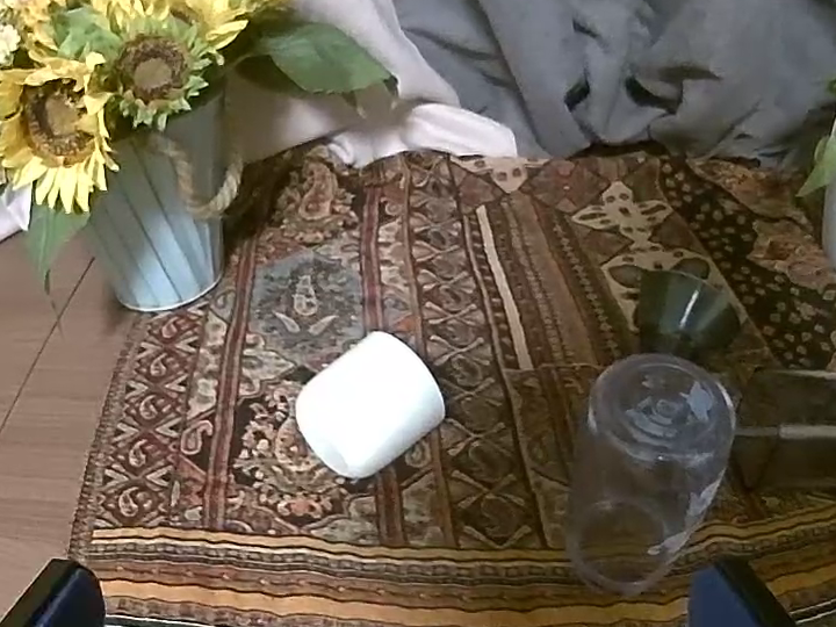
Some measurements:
> Which arrow key, right or left, moves a cursor on this image from the dark green cup seen at column 683, row 308 toward the sunflower vase?
left
> If a tool sweeps the sunflower vase rightward in the camera image, does the sunflower vase get closer to the white cup seen at column 368, row 403?
yes
> Would the dark green cup seen at column 683, row 308 have to shift left in the image to move horizontally toward the white cup seen at column 368, row 403?
yes
